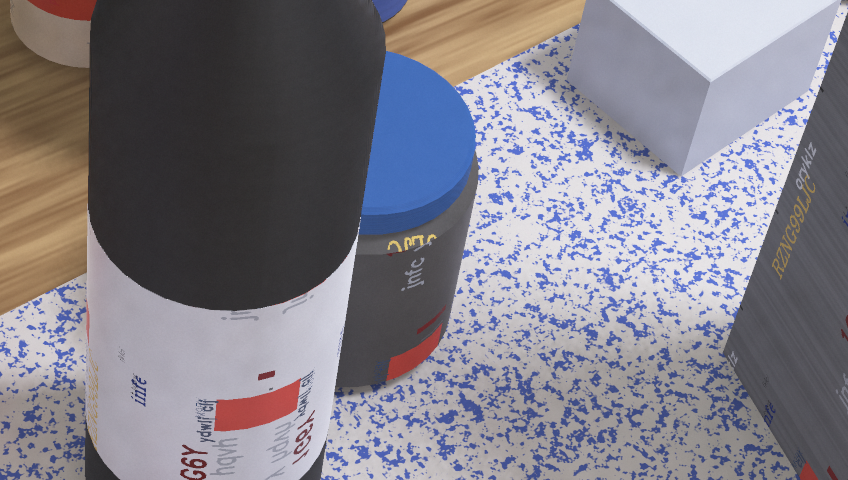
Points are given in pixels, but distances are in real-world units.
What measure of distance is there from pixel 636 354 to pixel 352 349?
12.4 centimetres

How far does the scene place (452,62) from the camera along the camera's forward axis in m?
1.014

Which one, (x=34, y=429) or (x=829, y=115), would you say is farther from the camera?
(x=34, y=429)

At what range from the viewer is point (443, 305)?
883mm

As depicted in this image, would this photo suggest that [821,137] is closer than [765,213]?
Yes

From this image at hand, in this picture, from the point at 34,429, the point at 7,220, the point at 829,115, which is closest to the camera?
the point at 829,115

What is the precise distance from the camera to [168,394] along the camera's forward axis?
75.5 centimetres

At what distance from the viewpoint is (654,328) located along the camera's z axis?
932 millimetres

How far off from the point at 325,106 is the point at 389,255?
172 millimetres

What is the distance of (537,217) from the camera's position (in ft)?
3.157

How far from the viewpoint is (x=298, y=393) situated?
769 mm

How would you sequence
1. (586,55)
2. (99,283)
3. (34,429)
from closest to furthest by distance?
1. (99,283)
2. (34,429)
3. (586,55)

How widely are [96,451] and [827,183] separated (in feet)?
0.907

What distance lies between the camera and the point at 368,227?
2.688ft

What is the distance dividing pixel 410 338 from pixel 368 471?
0.053 meters

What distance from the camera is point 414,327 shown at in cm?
87.3

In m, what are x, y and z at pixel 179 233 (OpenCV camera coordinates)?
(-0.073, -0.002, 0.691)

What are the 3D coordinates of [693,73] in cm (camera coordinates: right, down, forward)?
(11.1, -6.8, 94.6)

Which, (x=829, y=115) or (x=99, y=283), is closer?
(x=99, y=283)

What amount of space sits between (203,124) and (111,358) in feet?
0.442

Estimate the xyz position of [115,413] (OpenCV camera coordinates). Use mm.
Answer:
(-105, 59, 782)

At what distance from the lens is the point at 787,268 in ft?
2.825

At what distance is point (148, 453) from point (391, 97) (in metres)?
0.163
